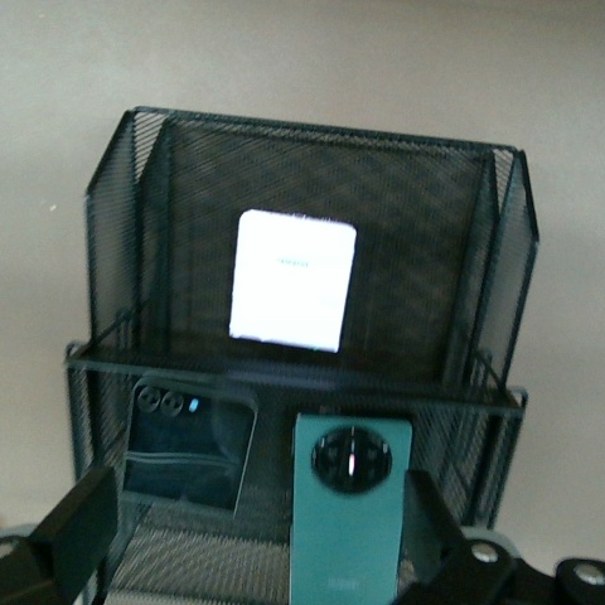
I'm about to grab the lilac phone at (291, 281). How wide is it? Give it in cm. Around 9.4 centimeters.
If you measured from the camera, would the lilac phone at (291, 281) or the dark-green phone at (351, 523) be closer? The dark-green phone.
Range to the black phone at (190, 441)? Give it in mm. Around 294 millimeters.
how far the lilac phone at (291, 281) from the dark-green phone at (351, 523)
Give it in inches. Around 7.3 inches.
